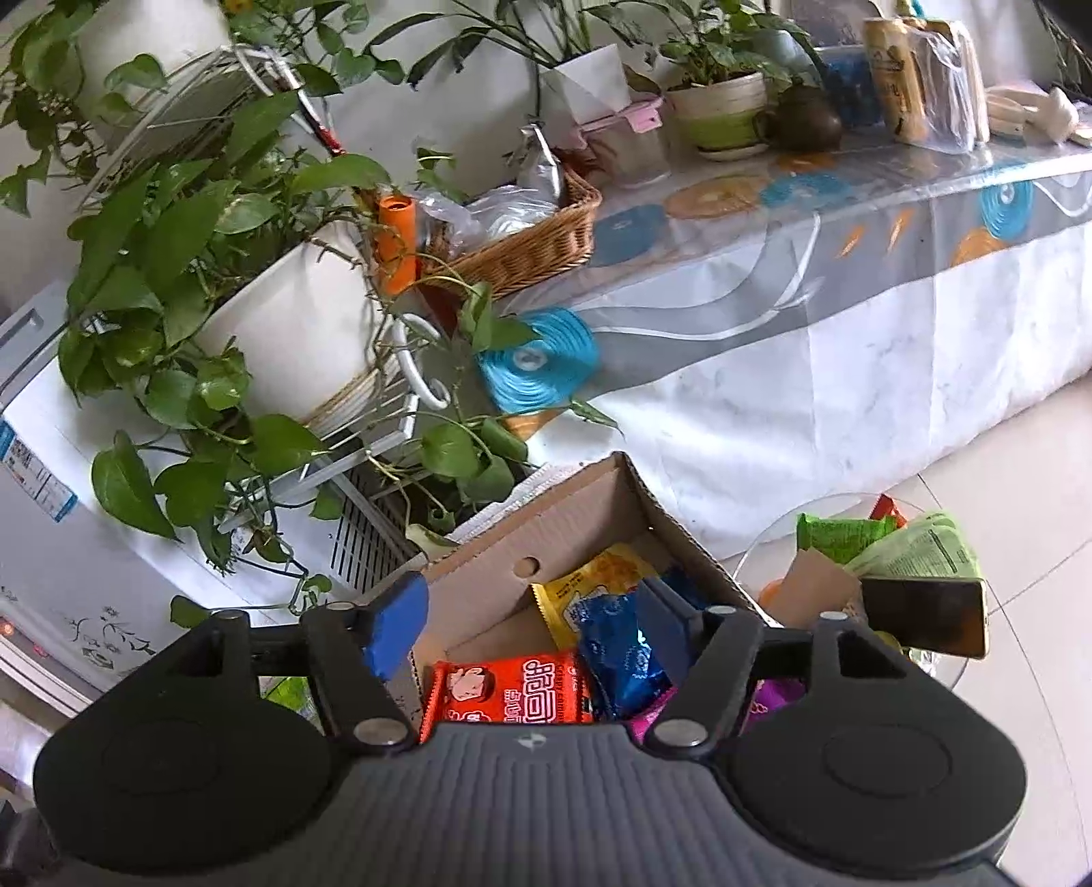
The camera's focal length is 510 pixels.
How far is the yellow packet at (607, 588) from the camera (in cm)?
35.5
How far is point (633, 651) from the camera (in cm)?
26.3
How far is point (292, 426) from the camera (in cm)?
33.1
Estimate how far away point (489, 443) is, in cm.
45.2
